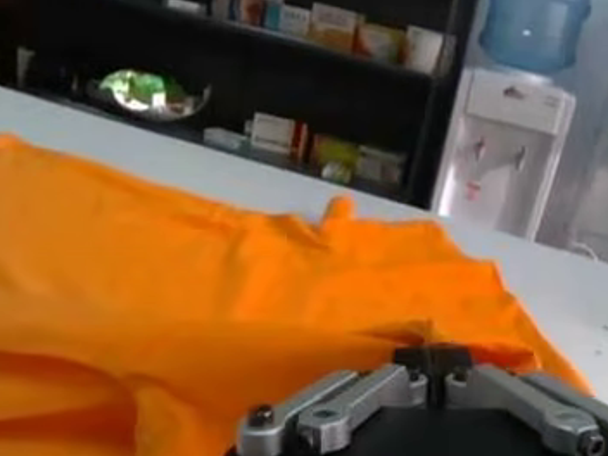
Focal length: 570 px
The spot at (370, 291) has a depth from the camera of 41.9 cm.
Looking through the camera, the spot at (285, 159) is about 186.3 cm away.
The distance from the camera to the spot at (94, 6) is 215.2 cm.
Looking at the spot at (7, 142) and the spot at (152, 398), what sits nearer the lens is the spot at (152, 398).
